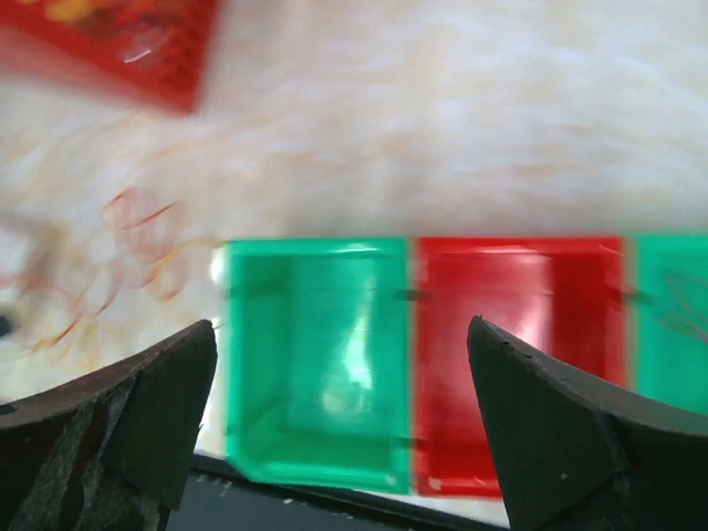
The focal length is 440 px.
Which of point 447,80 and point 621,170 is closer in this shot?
point 621,170

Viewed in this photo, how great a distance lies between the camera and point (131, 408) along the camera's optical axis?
89 millimetres

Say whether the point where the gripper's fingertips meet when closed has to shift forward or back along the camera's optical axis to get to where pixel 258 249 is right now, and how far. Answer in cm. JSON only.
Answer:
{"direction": "forward", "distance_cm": 12.8}

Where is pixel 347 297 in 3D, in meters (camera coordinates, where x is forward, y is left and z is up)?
(0.344, 0.005, -0.022)

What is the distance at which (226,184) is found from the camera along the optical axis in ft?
1.209

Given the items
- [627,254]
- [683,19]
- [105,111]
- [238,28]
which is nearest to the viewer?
[627,254]

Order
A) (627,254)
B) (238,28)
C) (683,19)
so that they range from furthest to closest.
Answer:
(238,28) > (683,19) > (627,254)

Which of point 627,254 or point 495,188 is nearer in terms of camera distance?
point 627,254

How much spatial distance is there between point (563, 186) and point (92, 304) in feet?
1.346

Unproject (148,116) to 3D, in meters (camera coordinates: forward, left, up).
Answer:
(0.384, 0.183, 0.136)

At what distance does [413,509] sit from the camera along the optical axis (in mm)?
335

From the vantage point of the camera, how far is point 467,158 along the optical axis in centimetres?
33.1

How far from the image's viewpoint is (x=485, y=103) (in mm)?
329

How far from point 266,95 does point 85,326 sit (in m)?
0.264

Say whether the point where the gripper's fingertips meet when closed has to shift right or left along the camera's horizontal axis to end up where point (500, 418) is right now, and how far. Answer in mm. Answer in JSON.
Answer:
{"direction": "right", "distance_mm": 44}

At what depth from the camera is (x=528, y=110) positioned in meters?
0.323

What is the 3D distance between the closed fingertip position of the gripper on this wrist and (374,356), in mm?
197

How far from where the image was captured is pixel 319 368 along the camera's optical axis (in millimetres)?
347

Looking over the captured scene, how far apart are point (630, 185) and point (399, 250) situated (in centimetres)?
18.3

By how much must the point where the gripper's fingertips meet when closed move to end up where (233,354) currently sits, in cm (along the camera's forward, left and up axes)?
(12.8, 7.3, -3.4)

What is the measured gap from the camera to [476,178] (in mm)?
329

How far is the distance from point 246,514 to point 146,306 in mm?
196

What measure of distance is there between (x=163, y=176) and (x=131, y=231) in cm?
5.8

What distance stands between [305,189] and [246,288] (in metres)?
0.111

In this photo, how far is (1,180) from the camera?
41.4 cm

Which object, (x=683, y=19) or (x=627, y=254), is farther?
(x=683, y=19)

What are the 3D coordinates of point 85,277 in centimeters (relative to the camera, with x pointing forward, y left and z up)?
(39.3, 24.5, -0.7)
